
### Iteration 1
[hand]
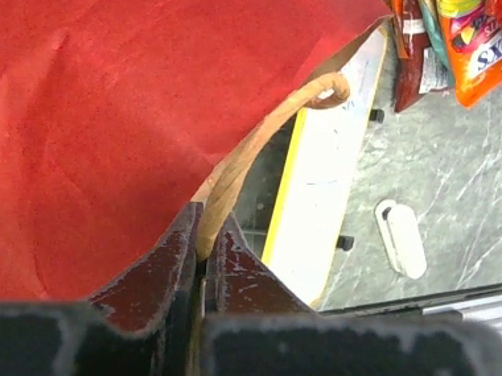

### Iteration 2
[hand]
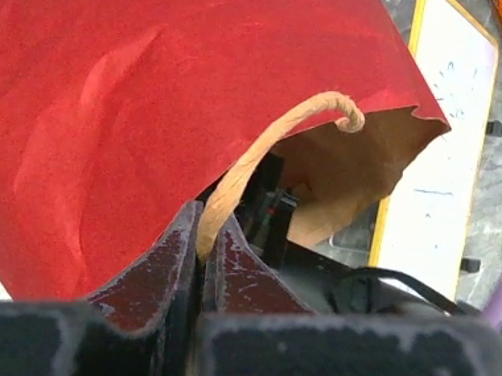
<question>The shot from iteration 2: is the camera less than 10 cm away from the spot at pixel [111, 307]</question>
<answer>Yes</answer>
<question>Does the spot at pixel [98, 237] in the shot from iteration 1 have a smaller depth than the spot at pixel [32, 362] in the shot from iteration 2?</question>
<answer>No</answer>
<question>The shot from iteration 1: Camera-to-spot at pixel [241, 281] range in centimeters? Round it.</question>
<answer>Approximately 9 cm</answer>
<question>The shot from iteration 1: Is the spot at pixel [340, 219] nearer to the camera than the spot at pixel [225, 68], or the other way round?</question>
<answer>The spot at pixel [225, 68]</answer>
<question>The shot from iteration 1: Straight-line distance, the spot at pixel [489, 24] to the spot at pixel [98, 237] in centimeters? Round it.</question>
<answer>Approximately 49 cm</answer>
